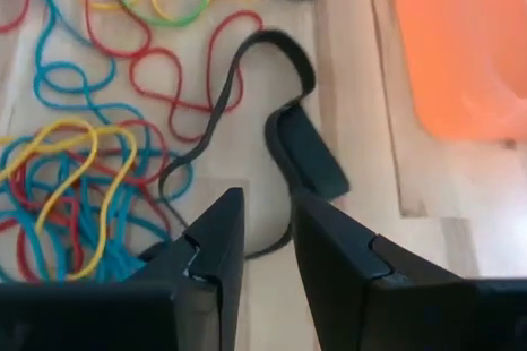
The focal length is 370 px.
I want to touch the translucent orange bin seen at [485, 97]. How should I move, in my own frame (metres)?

0.11 m right, 0.02 m up, 0.07 m forward.

